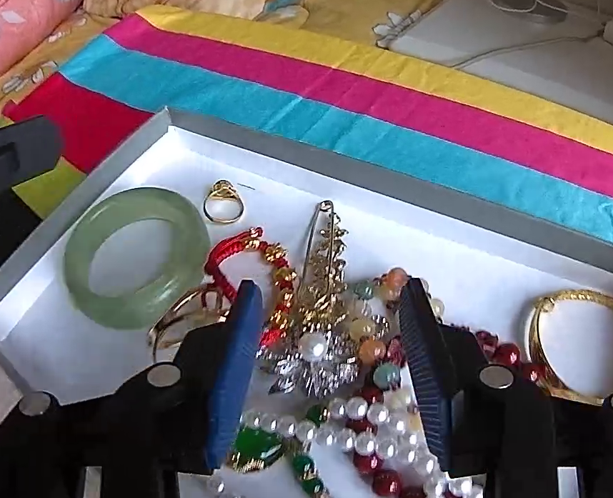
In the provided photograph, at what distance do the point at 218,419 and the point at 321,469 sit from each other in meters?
0.096

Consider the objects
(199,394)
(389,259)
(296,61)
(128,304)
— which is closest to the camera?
(199,394)

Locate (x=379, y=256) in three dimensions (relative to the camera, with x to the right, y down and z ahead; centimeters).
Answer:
(3.4, 0.4, 20.5)

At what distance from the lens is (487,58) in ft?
1.815

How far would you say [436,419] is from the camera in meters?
0.076

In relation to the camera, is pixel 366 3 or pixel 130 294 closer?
pixel 130 294

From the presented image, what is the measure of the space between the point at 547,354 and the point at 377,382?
7.6cm

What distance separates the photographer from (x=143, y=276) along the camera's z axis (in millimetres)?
210

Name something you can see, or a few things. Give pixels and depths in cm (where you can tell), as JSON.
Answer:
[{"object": "white nightstand", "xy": [579, 58], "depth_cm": 54.6}, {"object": "gold bangle", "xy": [590, 344]}, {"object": "silver pearl brooch", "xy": [315, 358], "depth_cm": 16.6}, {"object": "gold ring", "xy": [226, 204]}, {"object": "green jade bangle", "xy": [136, 258]}, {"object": "white tray", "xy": [472, 229], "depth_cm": 19.3}]

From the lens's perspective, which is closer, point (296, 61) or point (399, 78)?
point (399, 78)

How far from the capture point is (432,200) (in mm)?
195

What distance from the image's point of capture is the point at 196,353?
8.8 cm

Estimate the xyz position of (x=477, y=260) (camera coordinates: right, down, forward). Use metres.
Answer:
(0.080, 0.007, 0.196)

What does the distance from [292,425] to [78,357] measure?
108 millimetres

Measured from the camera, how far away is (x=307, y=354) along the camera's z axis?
0.547ft

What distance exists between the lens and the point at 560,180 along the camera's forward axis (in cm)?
22.4

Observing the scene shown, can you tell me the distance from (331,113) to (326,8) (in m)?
0.563

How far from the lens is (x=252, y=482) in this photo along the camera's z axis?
15.1 centimetres
